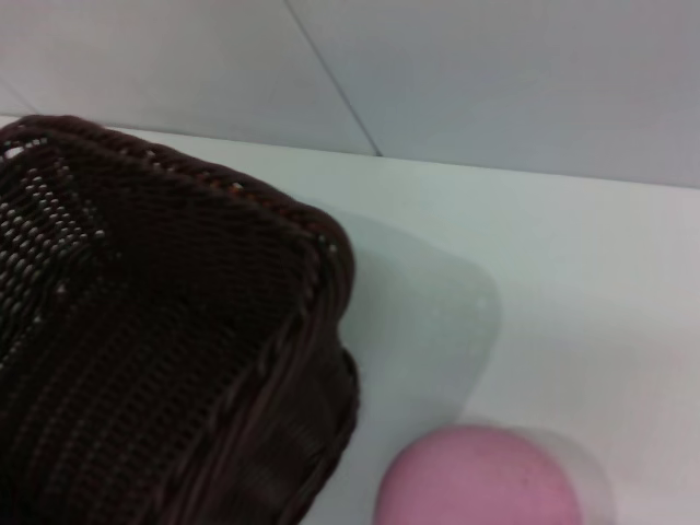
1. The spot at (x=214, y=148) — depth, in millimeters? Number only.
609
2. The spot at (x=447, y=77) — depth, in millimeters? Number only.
391
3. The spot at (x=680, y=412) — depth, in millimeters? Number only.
360
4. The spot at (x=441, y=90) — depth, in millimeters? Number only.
404
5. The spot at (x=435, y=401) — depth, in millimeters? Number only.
413
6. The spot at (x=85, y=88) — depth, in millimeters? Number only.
579
